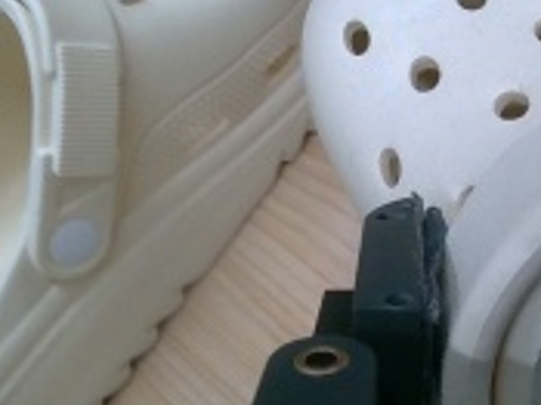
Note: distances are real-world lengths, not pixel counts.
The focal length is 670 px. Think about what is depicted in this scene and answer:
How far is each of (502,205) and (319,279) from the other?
15.6cm

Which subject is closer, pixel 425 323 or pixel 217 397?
pixel 425 323

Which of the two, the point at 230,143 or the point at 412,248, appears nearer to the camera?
the point at 412,248

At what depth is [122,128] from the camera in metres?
0.22

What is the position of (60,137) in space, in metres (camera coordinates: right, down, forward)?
(-0.056, -0.018, 0.202)

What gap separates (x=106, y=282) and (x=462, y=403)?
17.2 cm

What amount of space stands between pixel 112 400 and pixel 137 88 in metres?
0.11

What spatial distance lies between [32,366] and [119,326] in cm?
2.8

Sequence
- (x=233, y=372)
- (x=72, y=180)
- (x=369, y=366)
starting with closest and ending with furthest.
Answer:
(x=369, y=366) < (x=72, y=180) < (x=233, y=372)

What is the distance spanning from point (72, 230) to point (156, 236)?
3.0 centimetres

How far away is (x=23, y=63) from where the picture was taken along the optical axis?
0.26 meters

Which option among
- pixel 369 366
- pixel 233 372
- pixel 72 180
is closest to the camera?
pixel 369 366

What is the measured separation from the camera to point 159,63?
0.723 ft

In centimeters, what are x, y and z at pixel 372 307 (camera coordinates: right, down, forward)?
(1.2, 1.2, 7.5)

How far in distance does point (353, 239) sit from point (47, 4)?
0.11m

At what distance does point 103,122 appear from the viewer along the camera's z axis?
20.8 centimetres

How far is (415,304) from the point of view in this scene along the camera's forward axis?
0.242 feet

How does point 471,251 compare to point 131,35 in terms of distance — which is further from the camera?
point 131,35

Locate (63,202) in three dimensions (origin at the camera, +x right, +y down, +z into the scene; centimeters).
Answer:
(-5.7, 0.0, 21.1)

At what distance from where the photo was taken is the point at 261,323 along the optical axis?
0.23 meters

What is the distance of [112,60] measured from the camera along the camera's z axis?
207 mm

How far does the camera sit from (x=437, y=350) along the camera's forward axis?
79 millimetres

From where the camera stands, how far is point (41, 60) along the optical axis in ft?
0.66
